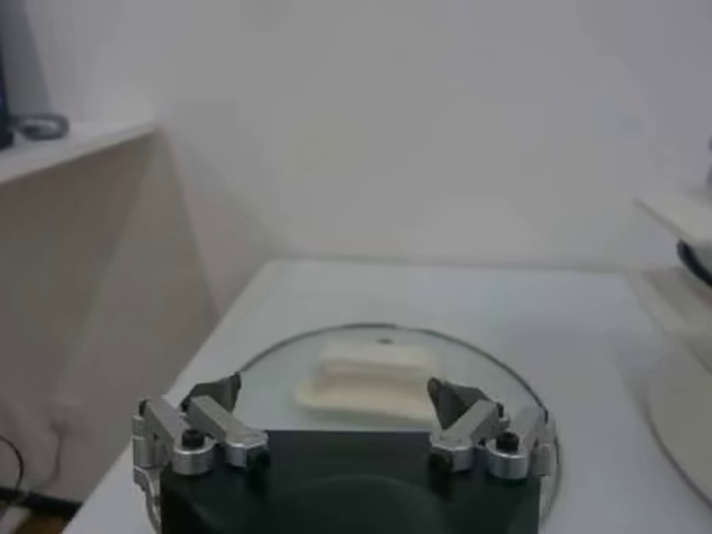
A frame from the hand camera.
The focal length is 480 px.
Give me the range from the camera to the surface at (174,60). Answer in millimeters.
638 millimeters, roughly.
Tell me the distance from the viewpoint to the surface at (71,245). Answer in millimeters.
Around 800 millimeters.
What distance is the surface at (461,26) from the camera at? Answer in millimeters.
I'd say 569 millimeters.
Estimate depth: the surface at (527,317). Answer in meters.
About 0.550 meters from the camera.
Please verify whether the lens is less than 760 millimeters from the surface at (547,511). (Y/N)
Y.
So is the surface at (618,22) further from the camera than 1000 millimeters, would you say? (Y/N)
N.
